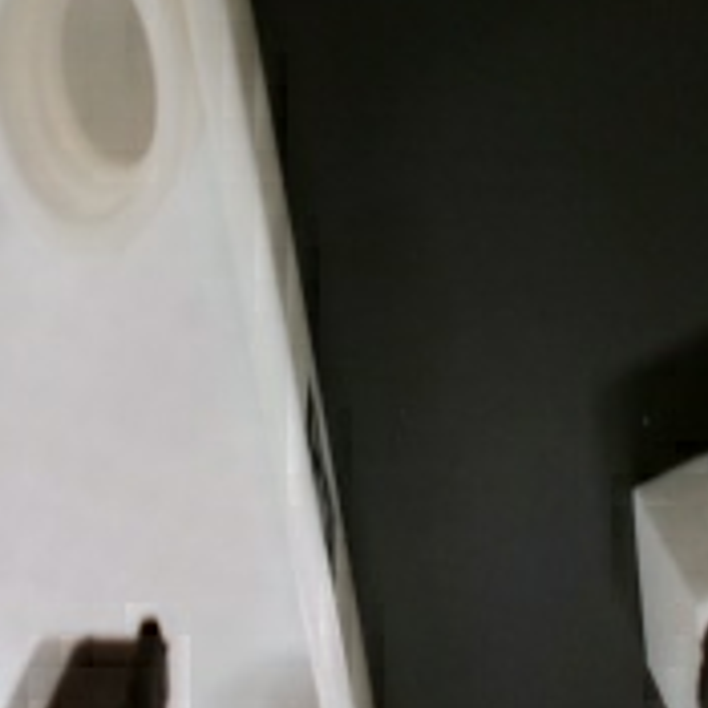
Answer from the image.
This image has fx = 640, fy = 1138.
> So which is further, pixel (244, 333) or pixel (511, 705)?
pixel (511, 705)
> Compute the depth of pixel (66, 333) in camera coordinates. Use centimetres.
13.8
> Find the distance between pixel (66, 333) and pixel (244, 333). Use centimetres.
3.6
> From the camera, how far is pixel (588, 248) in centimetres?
14.3
